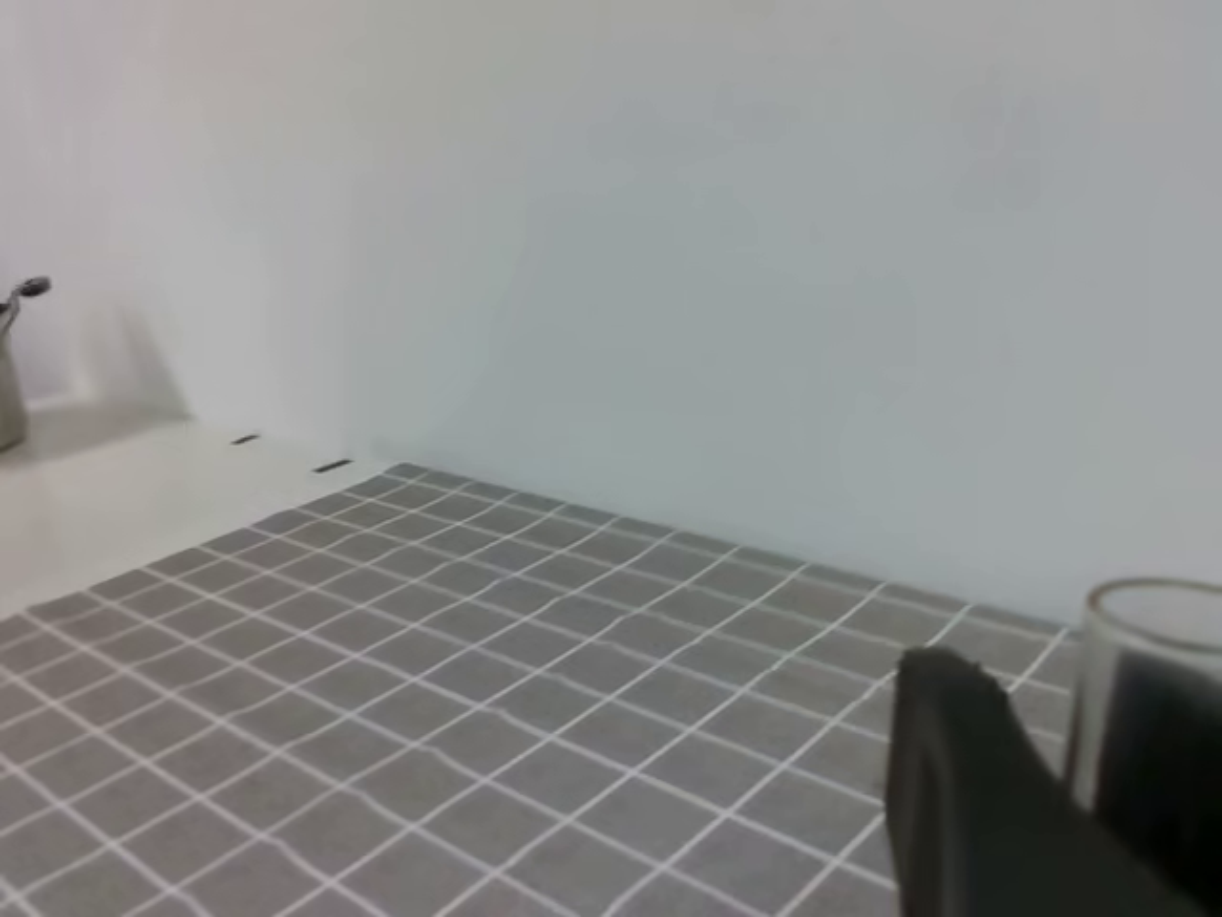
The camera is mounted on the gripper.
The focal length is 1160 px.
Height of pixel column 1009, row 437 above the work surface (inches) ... 3.4
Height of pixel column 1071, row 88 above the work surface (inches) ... 9.6
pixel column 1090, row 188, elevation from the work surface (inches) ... 7.9
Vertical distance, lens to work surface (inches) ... 10.4
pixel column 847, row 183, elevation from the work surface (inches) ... 8.1
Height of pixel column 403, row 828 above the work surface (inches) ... 0.0
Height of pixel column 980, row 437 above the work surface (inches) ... 3.4
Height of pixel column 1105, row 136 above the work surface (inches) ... 8.8
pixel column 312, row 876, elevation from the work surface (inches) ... 0.0
